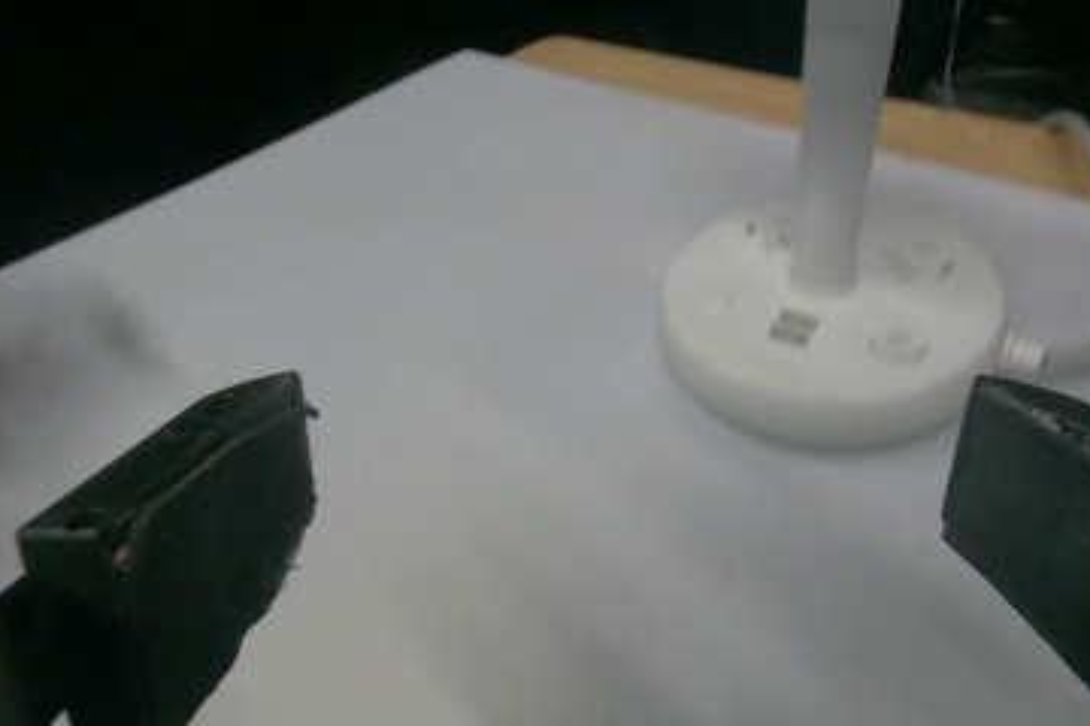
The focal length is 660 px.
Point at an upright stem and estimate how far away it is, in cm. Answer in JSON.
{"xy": [846, 122], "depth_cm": 18.9}
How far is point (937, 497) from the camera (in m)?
0.20
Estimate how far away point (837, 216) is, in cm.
21.0
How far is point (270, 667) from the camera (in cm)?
20.2
